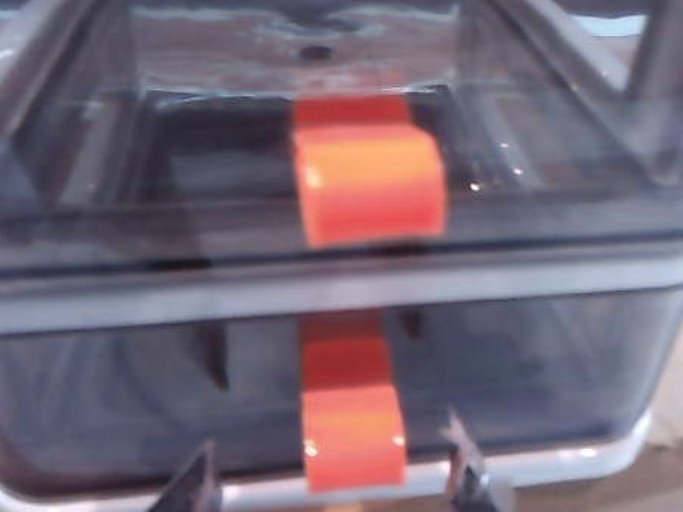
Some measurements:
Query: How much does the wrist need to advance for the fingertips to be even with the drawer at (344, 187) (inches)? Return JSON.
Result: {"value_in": 0.2}
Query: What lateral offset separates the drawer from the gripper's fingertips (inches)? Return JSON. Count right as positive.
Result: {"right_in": 0.1}
